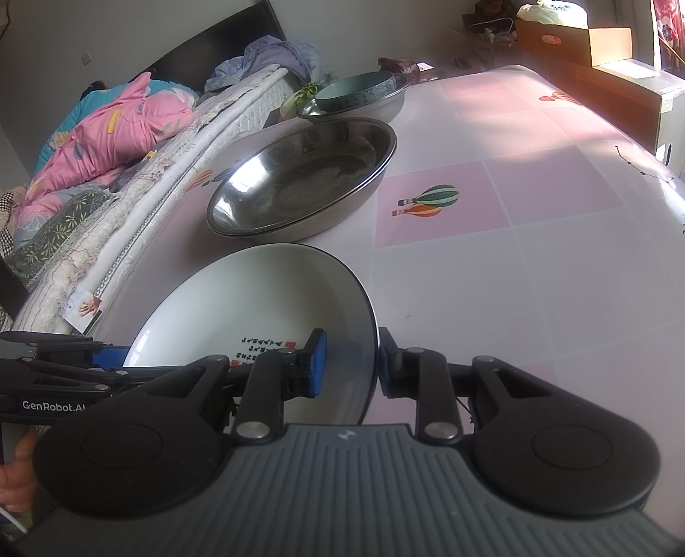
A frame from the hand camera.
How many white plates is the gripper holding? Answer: One
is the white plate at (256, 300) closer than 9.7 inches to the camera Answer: Yes.
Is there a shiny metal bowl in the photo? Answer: Yes, there is
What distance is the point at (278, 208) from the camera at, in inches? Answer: 12
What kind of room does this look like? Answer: A room with a bed, like a bedroom
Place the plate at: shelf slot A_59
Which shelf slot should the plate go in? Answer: Slot A_59
